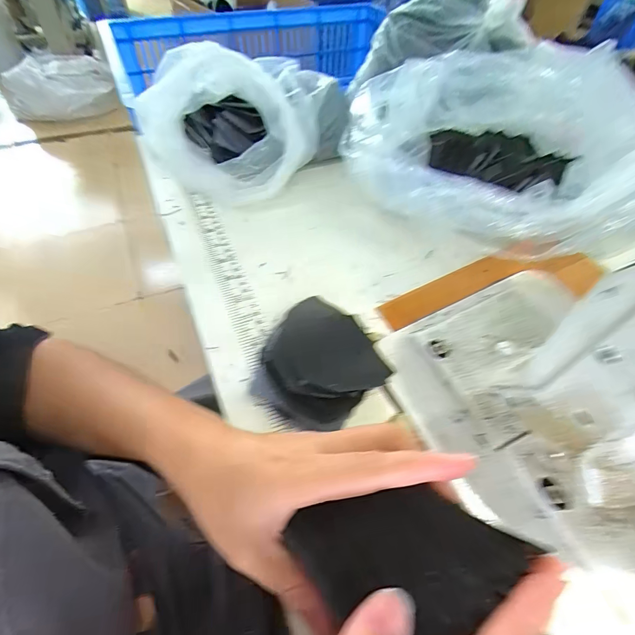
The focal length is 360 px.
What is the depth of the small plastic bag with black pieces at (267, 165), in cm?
44.0
